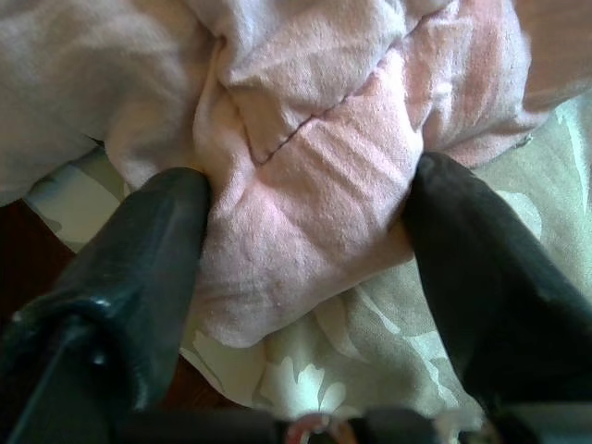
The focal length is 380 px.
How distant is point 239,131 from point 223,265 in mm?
31

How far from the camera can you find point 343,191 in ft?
0.270

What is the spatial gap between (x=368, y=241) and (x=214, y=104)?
0.049 meters

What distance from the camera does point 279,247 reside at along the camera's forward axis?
0.087 m

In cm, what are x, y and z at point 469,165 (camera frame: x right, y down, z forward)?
(5.1, -1.6, 10.5)

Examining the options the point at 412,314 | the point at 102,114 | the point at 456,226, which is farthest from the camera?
the point at 412,314

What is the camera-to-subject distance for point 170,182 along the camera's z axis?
0.267ft

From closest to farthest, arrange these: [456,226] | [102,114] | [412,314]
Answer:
[456,226] → [102,114] → [412,314]

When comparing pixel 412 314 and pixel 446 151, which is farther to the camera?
pixel 412 314

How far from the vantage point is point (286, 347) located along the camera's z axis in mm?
126

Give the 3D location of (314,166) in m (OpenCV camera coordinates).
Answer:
(0.005, -0.012, 0.082)

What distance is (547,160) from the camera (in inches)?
4.73

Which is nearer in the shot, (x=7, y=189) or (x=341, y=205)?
(x=341, y=205)

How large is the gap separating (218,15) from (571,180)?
121 mm

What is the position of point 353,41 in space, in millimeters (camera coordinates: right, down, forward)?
(13, -37, 76)

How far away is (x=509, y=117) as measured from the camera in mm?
96

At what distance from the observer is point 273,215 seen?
8.7cm

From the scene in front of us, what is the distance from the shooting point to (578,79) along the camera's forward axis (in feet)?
0.303

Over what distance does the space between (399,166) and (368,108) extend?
0.048 ft

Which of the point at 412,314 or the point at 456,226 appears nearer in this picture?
the point at 456,226

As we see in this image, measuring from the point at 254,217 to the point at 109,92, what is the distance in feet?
0.152

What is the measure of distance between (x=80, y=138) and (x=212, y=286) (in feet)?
0.195

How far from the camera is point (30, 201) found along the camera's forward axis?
0.448 feet
